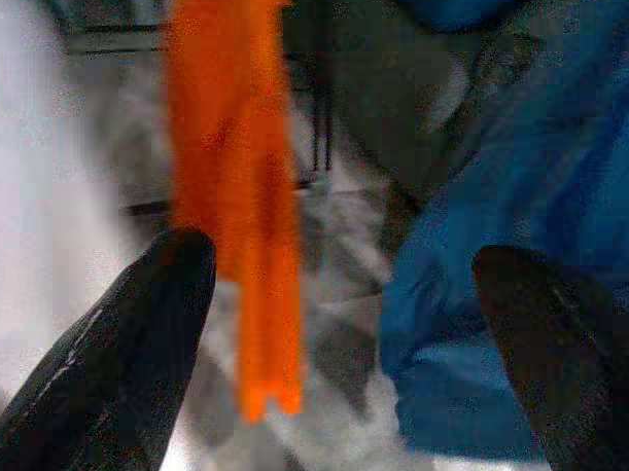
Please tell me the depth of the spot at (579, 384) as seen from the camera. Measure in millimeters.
about 65 mm

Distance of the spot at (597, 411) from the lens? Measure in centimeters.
about 6.1 cm

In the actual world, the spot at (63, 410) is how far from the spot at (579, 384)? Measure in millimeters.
about 76 mm

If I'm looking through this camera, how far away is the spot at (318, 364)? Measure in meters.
about 0.760 m

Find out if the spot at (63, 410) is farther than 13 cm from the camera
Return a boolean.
false

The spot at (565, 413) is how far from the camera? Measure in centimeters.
about 6.8 cm

